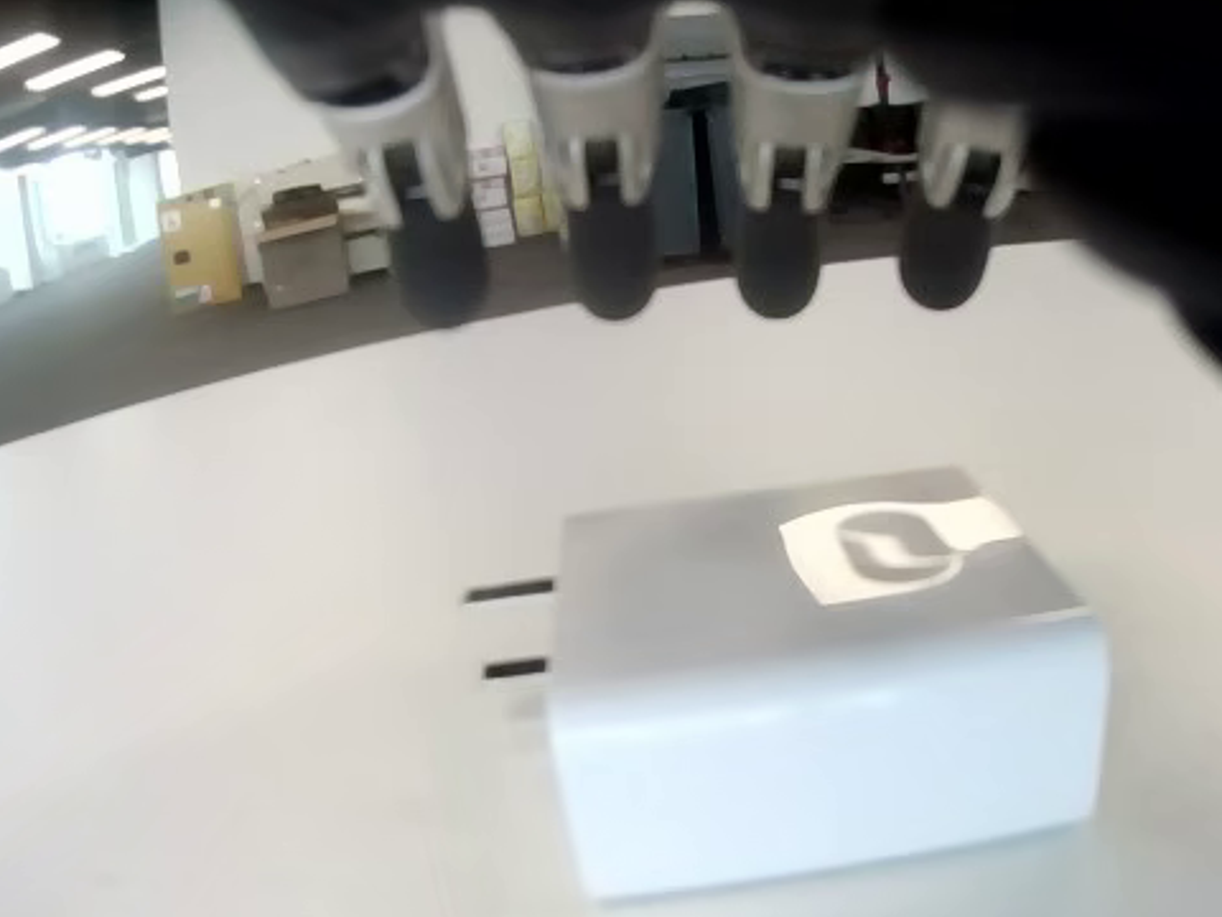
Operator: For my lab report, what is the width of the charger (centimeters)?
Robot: 6.4 centimetres
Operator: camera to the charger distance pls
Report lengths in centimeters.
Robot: 11.7 centimetres
